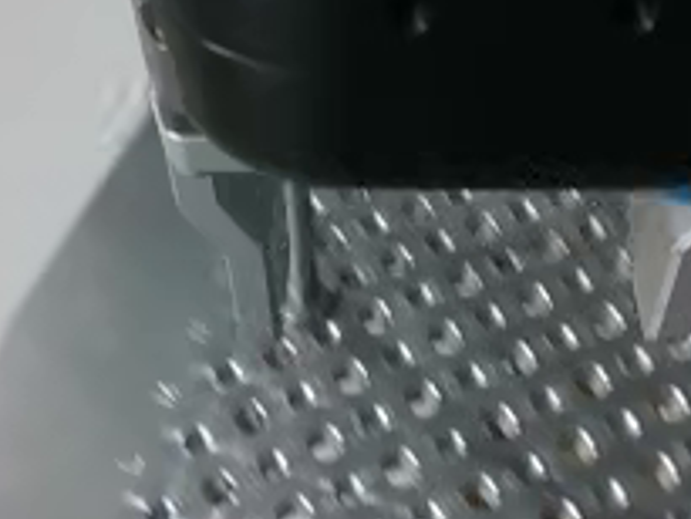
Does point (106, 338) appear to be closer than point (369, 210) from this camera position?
Yes

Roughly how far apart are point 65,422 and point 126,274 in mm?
47

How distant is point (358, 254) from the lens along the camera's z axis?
291 millimetres

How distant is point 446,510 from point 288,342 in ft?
0.203

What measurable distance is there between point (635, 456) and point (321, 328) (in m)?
0.088

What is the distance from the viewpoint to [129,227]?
0.297 metres

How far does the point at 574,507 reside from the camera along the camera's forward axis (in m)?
0.245

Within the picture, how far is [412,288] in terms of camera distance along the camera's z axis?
0.931ft

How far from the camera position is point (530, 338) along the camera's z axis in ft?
0.896

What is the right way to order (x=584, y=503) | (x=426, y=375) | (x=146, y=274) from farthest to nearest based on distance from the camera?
(x=146, y=274)
(x=426, y=375)
(x=584, y=503)

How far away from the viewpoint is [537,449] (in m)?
0.254

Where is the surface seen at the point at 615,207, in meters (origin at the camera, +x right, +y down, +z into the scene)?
(0.080, -0.015, 0.300)

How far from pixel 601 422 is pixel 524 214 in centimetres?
7.1

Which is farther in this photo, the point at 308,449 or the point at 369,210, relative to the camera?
the point at 369,210

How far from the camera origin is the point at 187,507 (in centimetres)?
24.6

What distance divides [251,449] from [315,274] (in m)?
0.050

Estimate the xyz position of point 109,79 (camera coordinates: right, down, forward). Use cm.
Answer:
(-7.7, -5.9, 34.0)

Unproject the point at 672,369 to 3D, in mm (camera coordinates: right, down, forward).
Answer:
(86, 29, 267)

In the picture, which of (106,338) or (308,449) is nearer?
(308,449)

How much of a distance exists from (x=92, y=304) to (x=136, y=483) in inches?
2.18

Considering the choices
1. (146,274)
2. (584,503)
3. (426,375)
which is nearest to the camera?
(584,503)

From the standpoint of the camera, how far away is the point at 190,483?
0.250 m

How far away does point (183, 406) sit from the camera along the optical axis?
263 mm
